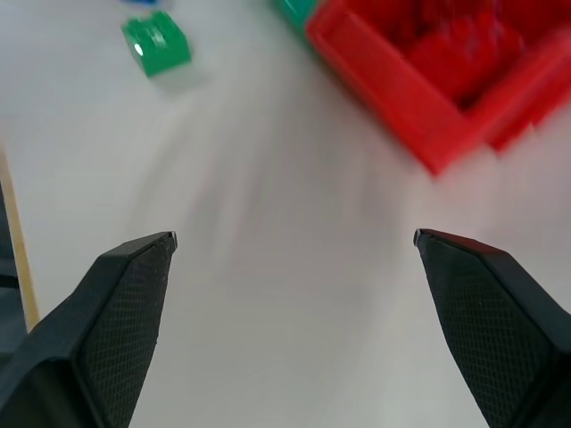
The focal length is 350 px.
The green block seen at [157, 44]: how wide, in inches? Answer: 1.3 in
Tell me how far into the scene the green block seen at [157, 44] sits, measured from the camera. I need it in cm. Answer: 21.3 cm
